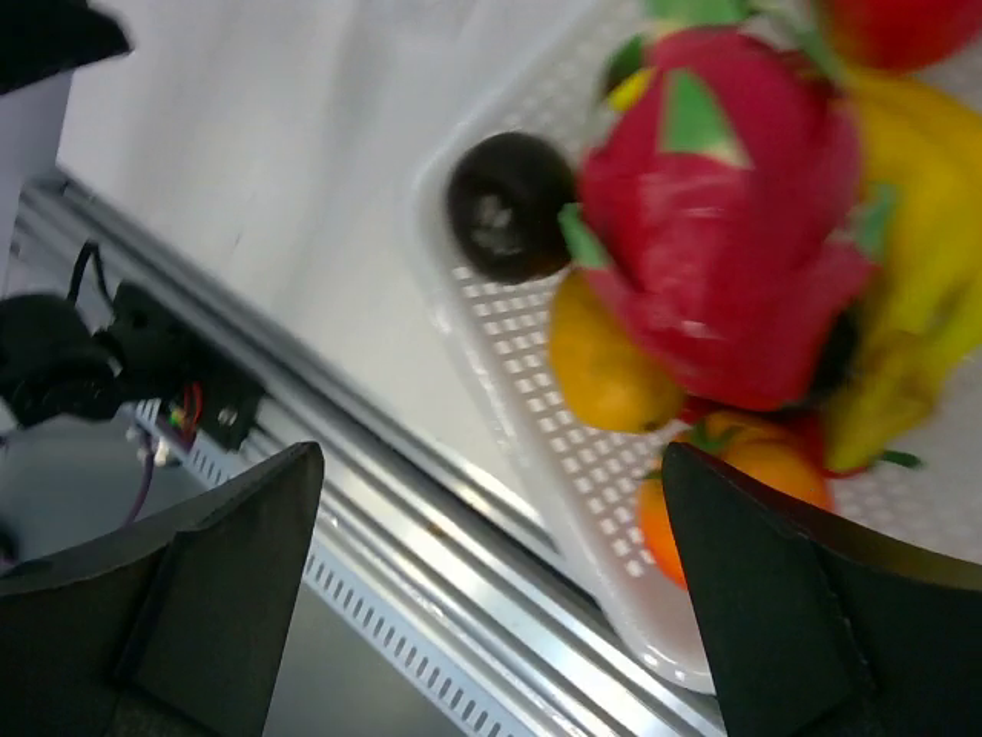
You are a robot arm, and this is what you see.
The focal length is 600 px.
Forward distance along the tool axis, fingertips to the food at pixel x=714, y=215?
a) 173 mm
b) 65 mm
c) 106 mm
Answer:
b) 65 mm
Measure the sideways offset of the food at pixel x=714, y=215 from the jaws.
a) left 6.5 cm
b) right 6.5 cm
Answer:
b) right 6.5 cm
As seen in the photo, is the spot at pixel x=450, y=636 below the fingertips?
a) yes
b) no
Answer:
a) yes
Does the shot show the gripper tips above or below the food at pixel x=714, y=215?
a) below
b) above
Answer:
a) below
